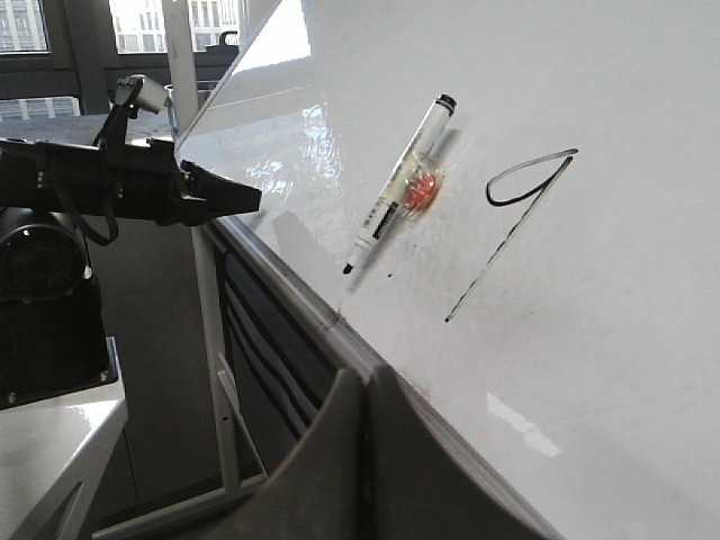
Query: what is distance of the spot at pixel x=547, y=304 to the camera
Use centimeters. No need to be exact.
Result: The depth is 27 cm.
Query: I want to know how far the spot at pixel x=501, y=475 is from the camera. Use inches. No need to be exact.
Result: Around 10 in.
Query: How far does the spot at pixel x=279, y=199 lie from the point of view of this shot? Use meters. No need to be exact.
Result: It's 0.55 m away.
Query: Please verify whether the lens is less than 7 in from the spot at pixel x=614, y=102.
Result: no
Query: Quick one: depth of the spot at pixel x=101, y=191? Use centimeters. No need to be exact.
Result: It's roughly 43 cm from the lens.
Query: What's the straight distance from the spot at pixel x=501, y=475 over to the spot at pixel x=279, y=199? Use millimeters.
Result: Just about 372 mm.
